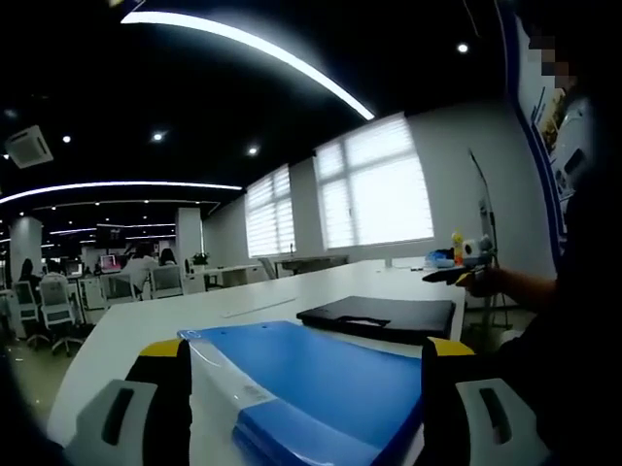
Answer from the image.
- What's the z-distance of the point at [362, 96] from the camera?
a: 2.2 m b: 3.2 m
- a
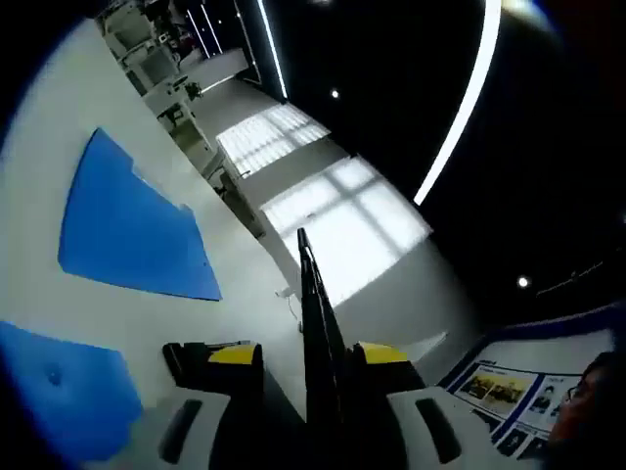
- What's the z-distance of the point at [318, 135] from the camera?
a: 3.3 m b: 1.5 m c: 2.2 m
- a
